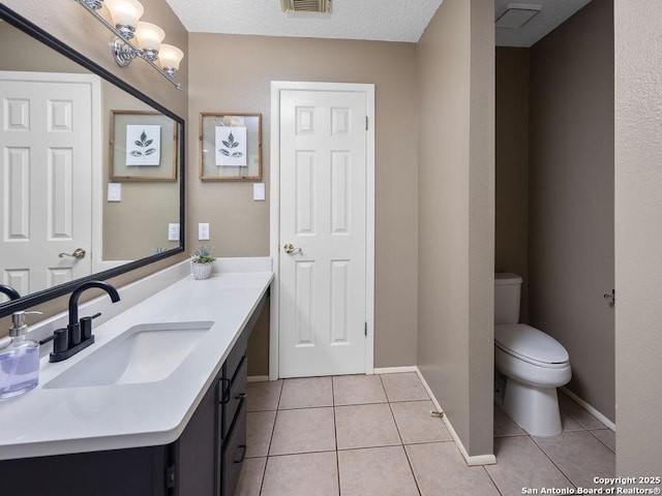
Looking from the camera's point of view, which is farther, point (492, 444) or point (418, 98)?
point (418, 98)

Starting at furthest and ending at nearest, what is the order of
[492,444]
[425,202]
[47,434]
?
[425,202], [492,444], [47,434]

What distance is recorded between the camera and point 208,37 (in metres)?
2.11

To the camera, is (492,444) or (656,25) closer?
(656,25)

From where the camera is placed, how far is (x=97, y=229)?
1.21 m

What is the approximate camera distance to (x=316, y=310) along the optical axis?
7.43ft

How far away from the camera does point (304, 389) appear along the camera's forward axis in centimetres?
213

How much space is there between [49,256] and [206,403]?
72 cm

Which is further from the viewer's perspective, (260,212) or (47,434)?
(260,212)

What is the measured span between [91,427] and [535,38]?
10.5 feet

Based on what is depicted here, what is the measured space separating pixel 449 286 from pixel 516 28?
1.92 meters

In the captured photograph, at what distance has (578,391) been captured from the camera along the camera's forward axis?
196 cm

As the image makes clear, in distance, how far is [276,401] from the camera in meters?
1.99

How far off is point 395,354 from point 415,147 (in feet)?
5.22

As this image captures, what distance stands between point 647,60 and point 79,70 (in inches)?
66.8

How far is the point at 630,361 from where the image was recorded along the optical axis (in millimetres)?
683

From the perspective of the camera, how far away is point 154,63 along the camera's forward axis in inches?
62.0

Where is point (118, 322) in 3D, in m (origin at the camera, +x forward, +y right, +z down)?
(1.21, -0.86, 0.30)

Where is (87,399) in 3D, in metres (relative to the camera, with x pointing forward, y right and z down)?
(0.70, -0.57, 0.35)

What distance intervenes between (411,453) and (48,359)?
1605 millimetres

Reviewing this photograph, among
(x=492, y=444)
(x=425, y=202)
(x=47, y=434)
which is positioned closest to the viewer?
(x=47, y=434)

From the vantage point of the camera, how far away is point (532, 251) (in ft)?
7.64

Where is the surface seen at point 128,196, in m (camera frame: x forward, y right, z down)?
(1.43, -0.97, -0.24)
